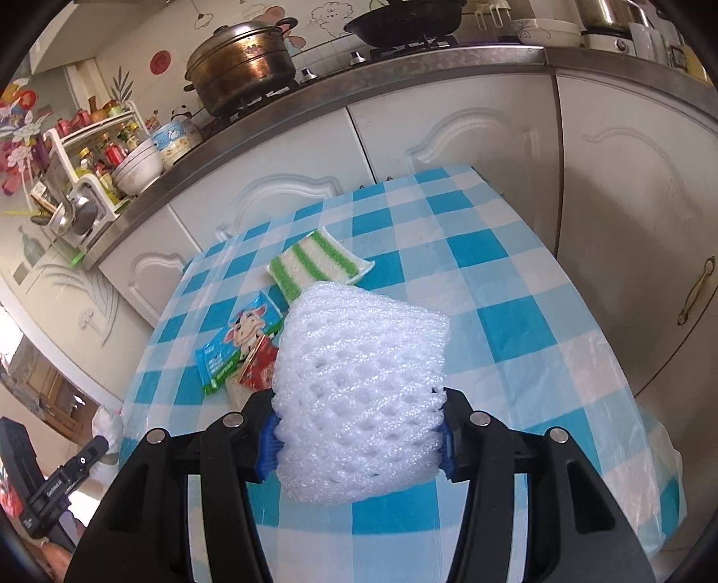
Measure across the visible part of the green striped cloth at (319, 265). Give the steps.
Real span ≈ 8.7 cm
Endpoints: (281, 290), (346, 249)
Span in pixels = √((346 - 281)² + (290 - 249)²) = 77 px
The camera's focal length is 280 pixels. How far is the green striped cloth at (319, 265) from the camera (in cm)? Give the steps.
Depth = focal length × real span / span in pixels = 280 × 8.7 / 77 = 31.6 cm
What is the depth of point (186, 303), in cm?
41.2
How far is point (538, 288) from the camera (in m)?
0.216
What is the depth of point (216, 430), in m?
0.068
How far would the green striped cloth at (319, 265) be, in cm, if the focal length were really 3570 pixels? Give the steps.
Depth = focal length × real span / span in pixels = 3570 × 8.7 / 77 = 403.4 cm
